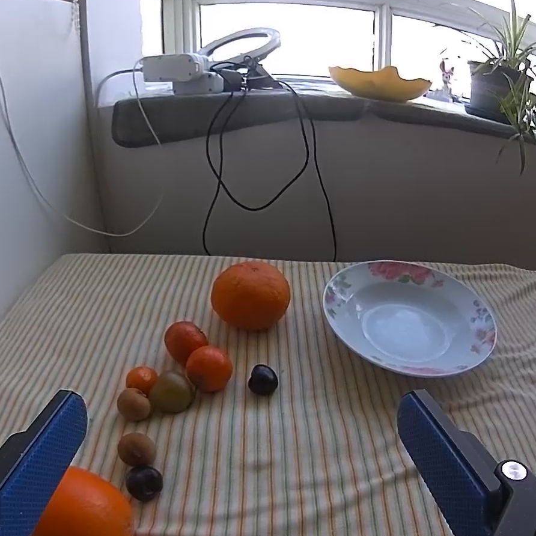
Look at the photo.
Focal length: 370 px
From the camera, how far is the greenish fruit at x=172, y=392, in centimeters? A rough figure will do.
26 centimeters, roughly.
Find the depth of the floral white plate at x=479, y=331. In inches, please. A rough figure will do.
12 inches.
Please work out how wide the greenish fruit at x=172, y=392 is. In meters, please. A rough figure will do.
About 0.03 meters across.
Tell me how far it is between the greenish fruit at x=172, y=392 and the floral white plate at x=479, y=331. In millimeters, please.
Roughly 281 millimeters in a straight line.
